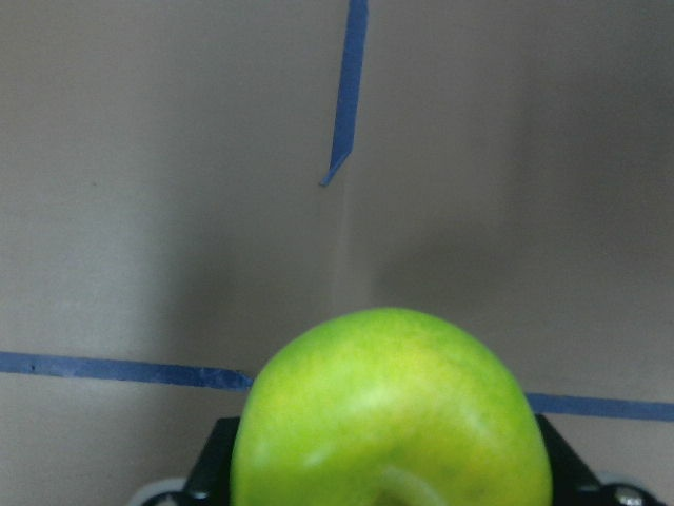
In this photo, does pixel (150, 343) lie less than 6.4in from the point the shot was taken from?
No
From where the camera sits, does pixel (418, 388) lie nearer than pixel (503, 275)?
Yes
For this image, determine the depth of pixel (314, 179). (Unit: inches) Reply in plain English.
Relative to the camera, pixel (314, 179) sits at a depth of 9.3in.
